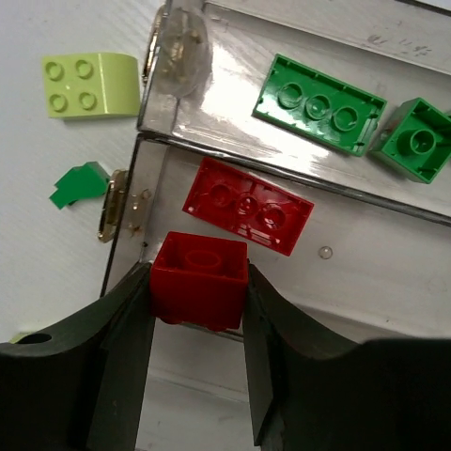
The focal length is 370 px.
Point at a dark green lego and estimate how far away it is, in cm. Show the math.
Pixel: (302, 101)
Edge pixels: (264, 84), (373, 131)
Span in the image = √((373 − 264)² + (131 − 84)²) = 119 px
Actual span ≈ 6.4 cm
Depth = focal length × actual span ÷ span in the image = 370 × 6.4 ÷ 119 = 19.9 cm
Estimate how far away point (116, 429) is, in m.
0.085
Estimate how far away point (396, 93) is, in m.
0.205
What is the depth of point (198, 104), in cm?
21.2
